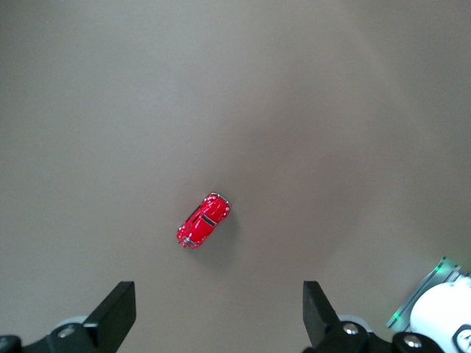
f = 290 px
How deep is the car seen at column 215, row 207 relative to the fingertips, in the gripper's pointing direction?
0.308 metres

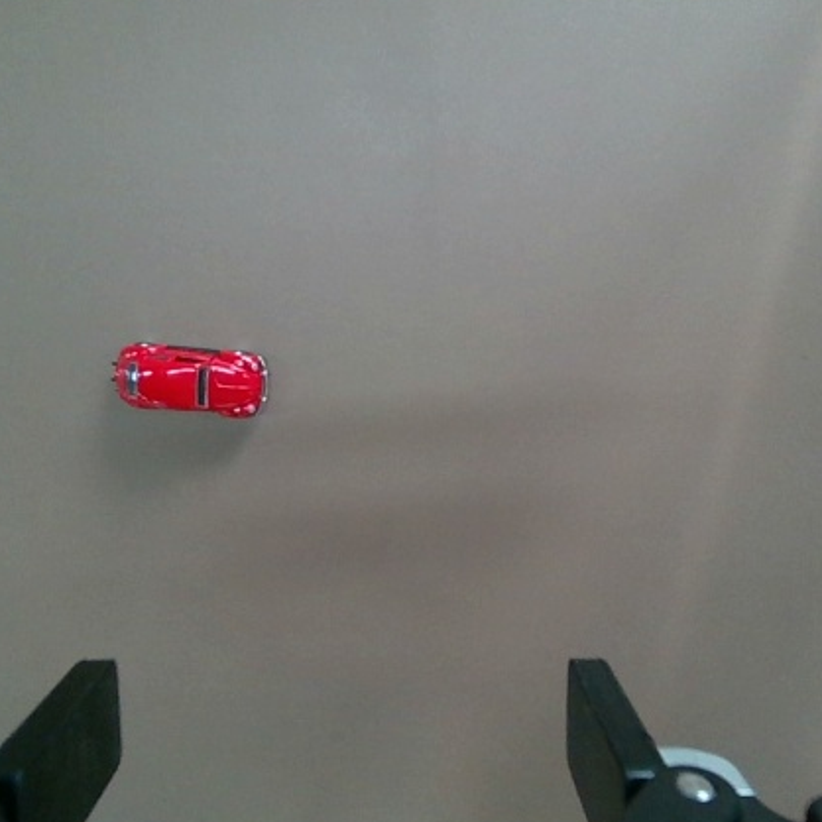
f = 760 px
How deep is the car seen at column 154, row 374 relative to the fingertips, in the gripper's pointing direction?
0.362 metres

